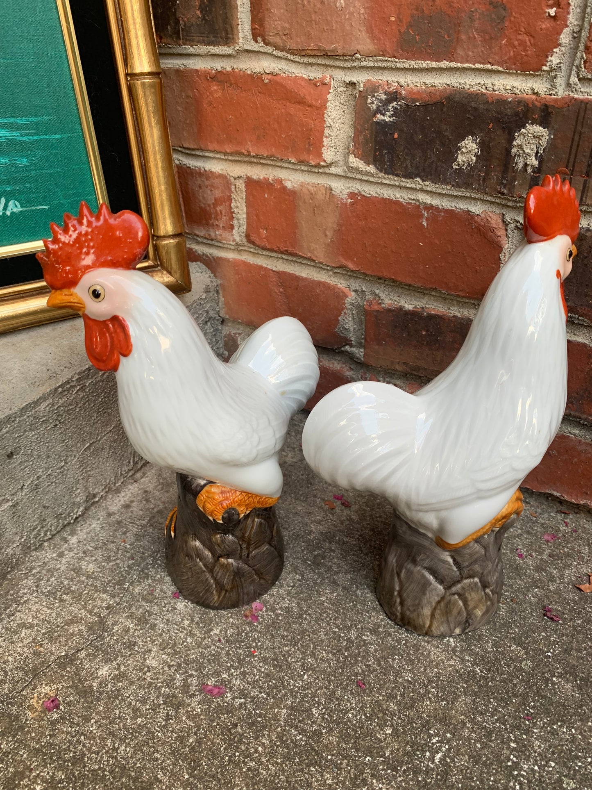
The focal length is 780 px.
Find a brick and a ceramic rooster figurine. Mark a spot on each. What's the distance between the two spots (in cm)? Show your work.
Brick: at (378, 235), depth ~ 60.1 cm
Ceramic rooster figurine: at (463, 434), depth ~ 46.5 cm
Offset across the image ~ 15.0 cm
Depth offset = 60.1 - 46.5 = 13.6 cm
Distance = sqrt(offset across the image**2 + depth offset**2) = sqrt(15.0**2 + 13.6**2) = 20.2 cm
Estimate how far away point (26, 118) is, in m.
0.577
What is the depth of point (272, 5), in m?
0.569
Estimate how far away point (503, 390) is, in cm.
45.5
